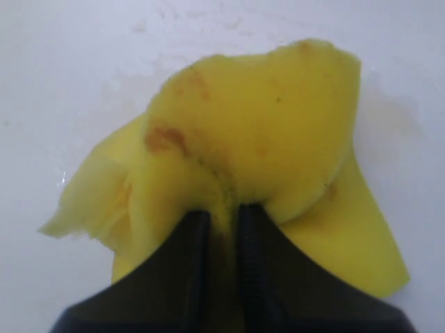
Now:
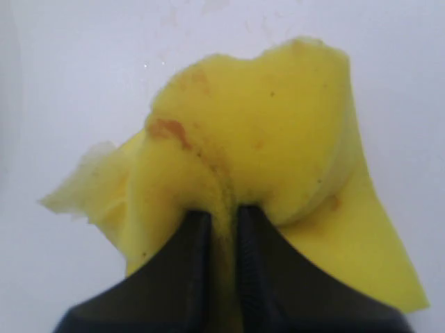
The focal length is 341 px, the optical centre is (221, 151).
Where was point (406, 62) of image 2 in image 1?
out of view
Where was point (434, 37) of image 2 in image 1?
out of view
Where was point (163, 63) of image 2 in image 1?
out of view
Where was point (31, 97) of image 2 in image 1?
out of view
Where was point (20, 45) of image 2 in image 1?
out of view
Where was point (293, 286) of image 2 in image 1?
on the gripper
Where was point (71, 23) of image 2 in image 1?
out of view
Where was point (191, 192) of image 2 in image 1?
moved
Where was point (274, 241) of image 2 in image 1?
on the gripper
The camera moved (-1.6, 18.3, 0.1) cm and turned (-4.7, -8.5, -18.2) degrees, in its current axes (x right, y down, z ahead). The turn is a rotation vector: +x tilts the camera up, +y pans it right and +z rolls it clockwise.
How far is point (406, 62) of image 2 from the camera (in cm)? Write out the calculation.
Same point in image 1: out of view, so can't triangulate
Depth by eye ≈ 14.1 cm
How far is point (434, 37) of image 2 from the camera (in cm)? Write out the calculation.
Same point in image 1: out of view, so can't triangulate
Depth by eye ≈ 13.8 cm
